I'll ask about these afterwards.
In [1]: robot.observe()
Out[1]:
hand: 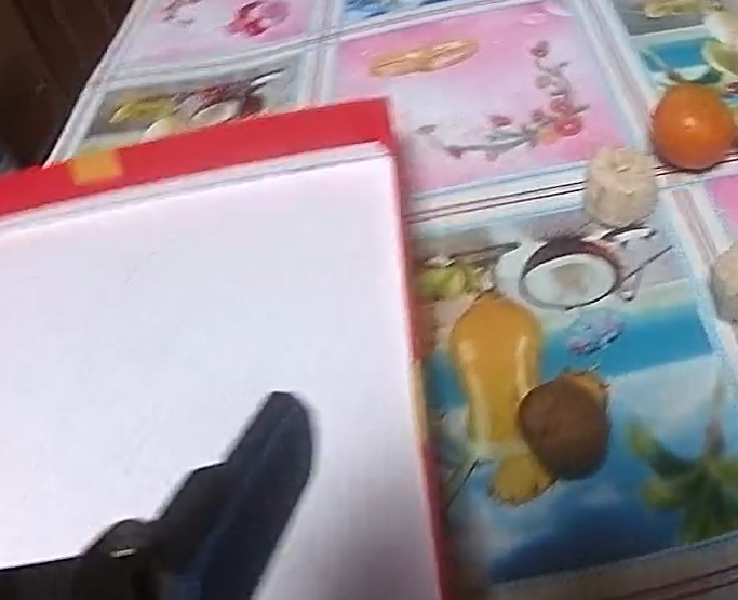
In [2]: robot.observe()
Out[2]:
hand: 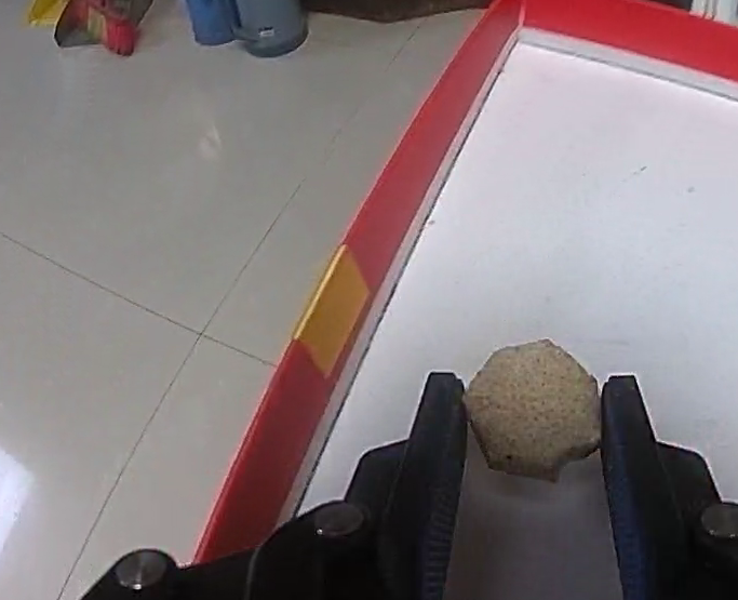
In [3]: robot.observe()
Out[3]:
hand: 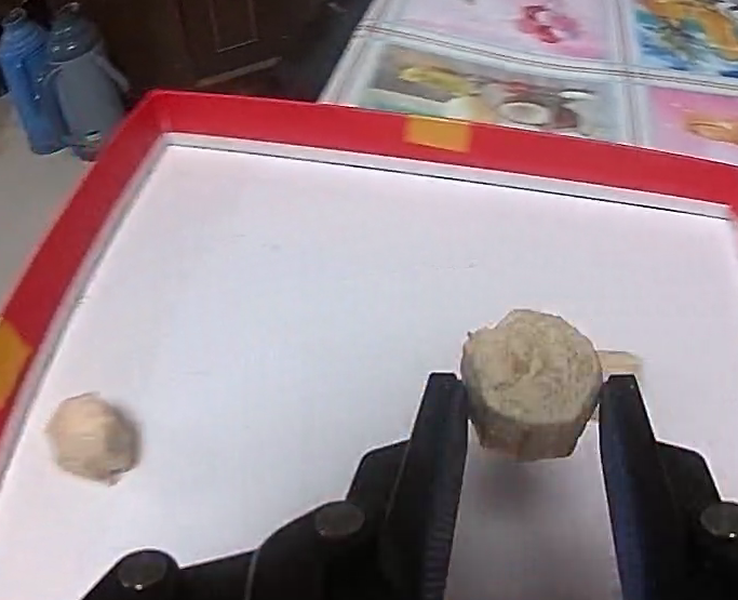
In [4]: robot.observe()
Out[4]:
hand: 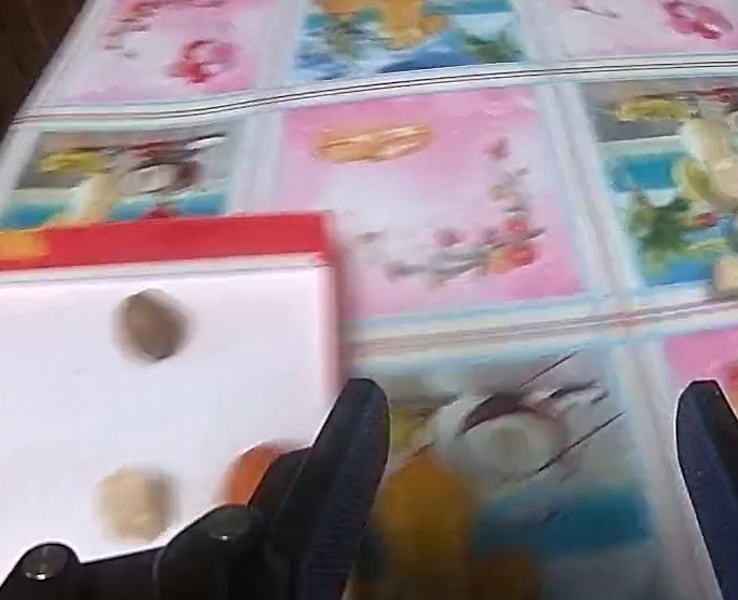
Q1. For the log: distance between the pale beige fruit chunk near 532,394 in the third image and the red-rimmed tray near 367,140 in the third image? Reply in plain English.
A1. approx 17.4 cm

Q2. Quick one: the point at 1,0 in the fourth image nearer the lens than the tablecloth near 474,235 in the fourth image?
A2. No

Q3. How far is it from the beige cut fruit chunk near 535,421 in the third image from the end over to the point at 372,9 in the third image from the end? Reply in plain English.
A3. Straight line: 154.7 cm.

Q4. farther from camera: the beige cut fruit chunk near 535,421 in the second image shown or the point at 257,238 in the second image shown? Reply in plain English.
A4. The more distant is the point at 257,238 in the second image shown.

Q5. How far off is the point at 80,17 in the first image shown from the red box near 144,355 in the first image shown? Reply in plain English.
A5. It's about 141.7 cm.

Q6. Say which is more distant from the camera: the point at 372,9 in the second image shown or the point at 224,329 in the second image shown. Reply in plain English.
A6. Farther: the point at 372,9 in the second image shown

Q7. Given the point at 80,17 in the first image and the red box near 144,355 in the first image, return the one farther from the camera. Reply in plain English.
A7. Looks like the point at 80,17 in the first image.

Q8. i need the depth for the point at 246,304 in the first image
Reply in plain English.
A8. Depth: 23.5 cm.

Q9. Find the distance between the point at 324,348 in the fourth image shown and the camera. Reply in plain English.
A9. I'd estimate 23.1 cm.

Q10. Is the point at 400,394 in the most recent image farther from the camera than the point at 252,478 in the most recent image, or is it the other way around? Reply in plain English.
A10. Farther: the point at 400,394 in the most recent image

